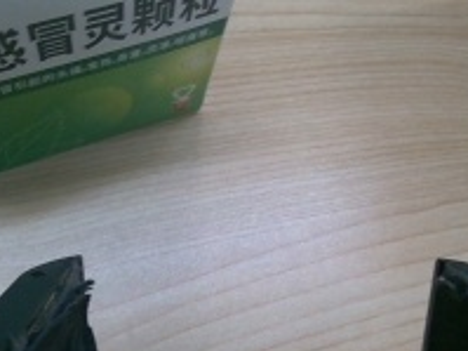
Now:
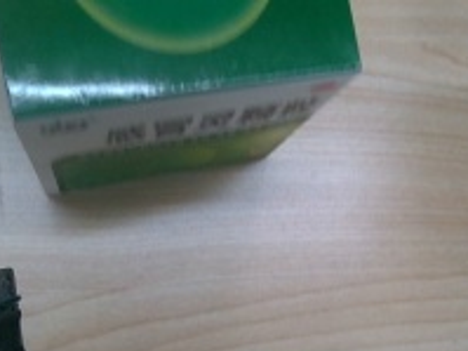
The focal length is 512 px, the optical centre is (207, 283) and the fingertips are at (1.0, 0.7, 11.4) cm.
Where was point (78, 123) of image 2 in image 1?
out of view
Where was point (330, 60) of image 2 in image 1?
out of view
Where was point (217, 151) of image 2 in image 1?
[133, 96]
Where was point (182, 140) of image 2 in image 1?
[77, 64]
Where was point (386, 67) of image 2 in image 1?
[309, 4]
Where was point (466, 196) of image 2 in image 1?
[430, 120]
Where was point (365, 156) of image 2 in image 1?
[308, 95]
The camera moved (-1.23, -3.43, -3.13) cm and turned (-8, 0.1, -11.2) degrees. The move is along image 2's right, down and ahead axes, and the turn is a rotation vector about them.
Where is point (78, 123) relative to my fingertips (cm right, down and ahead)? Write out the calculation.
In image 1: out of view, so can't triangulate
Depth ≈ 11.9 cm
Right of the camera = (x − centre x) × depth ÷ focal length = (78 − 207) × 11.9 ÷ 512 = -3.0 cm
Down from the camera = (y − centre y) × depth ÷ focal length = (123 − 283) × 11.9 ÷ 512 = -3.7 cm
From the fingertips = (right, down, depth) − fingertips = (-3.0, -3.7, 11.9) − (1.0, 0.7, 11.4) = (-4.0, -4.4, 0.5) cm
Is that point where the fingertips would close? no
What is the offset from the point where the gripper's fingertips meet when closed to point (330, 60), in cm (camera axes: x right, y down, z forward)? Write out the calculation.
In image 1: out of view, so can't triangulate
Depth ≈ 12.4 cm
Right of the camera = (x − centre x) × depth ÷ focal length = (330 − 207) × 12.4 ÷ 512 = 3.0 cm
Down from the camera = (y − centre y) × depth ÷ focal length = (60 − 283) × 12.4 ÷ 512 = -5.4 cm
From the fingertips = (right, down, depth) − fingertips = (3.0, -5.4, 12.4) − (1.0, 0.7, 11.4) = (2.0, -6.1, 1.0) cm
Is that point where the fingertips would close? no
